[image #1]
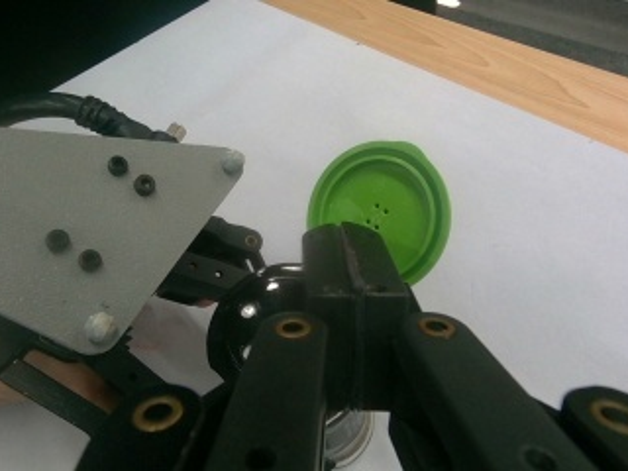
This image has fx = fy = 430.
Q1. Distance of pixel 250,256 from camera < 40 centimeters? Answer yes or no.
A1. Yes.

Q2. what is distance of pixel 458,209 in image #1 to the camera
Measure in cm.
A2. Looks like 25.0 centimeters.

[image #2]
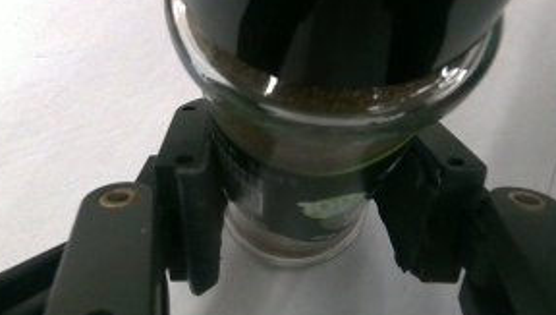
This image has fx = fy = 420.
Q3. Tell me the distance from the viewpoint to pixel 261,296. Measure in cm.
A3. Its depth is about 11.1 centimeters.

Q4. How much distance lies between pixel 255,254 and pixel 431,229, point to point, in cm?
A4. approx 5.9 centimeters

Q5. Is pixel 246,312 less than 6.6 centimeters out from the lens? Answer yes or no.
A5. No.

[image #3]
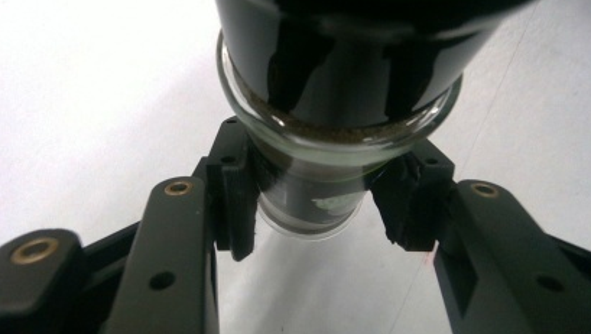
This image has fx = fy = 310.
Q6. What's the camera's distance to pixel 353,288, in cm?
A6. Looks like 14.9 centimeters.

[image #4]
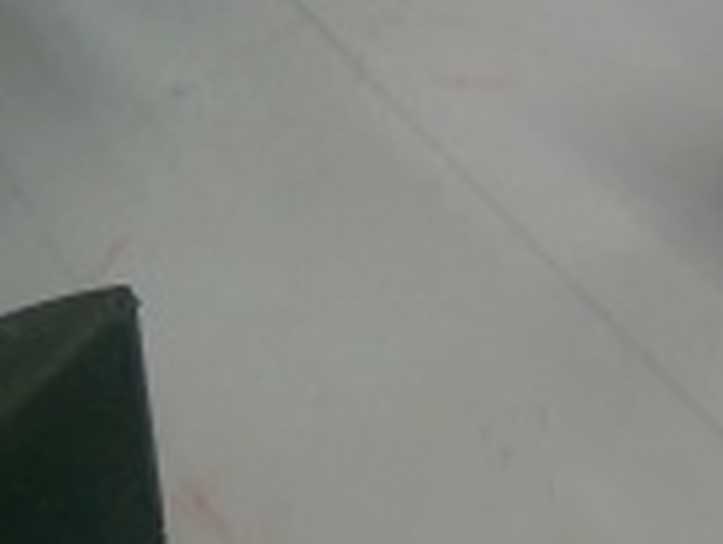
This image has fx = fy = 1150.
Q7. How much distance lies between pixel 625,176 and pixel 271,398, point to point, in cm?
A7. Around 9.6 centimeters.

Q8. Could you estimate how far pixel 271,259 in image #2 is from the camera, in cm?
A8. Looks like 11.1 centimeters.

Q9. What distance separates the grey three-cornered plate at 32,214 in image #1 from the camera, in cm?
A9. That's 8.1 centimeters.

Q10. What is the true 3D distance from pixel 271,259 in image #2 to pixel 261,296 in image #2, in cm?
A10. Looks like 1.0 centimeters.

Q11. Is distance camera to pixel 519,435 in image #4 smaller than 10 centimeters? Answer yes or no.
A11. No.

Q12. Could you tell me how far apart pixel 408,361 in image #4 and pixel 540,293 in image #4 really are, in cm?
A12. The distance is about 3.3 centimeters.

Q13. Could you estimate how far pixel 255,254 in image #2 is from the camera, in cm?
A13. Around 11.3 centimeters.

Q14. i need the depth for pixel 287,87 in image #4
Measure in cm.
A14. 32.5 centimeters or so.

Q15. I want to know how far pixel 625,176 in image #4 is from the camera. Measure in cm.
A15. Estimated at 27.0 centimeters.

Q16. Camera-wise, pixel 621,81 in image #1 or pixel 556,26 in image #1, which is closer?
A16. Should be pixel 621,81 in image #1.

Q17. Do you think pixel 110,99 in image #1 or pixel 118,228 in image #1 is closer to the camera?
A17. That would be pixel 118,228 in image #1.

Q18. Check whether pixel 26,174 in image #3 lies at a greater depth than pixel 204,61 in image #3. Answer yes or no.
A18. No.

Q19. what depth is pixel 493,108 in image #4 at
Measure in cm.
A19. 29.7 centimeters.

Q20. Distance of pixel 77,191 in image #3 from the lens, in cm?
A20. That's 16.4 centimeters.

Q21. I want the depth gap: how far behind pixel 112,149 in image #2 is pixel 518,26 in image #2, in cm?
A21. My estimate is 2.6 centimeters.

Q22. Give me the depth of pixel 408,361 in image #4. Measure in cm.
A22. Roughly 26.0 centimeters from the viewpoint.

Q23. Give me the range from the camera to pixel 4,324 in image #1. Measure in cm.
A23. It's about 11.4 centimeters away.

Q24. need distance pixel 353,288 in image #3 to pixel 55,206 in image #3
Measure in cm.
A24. My estimate is 15.6 centimeters.

